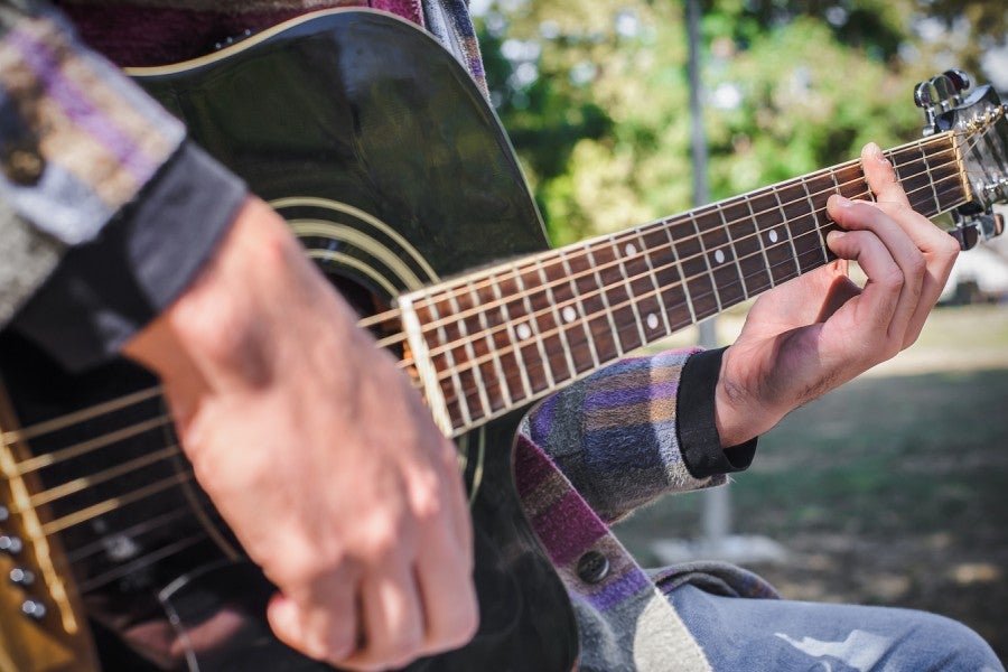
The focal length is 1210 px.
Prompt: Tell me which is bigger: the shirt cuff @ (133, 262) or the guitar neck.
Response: the guitar neck

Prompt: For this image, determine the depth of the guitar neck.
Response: 82.0 centimeters

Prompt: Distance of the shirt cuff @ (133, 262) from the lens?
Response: 56.2 centimeters

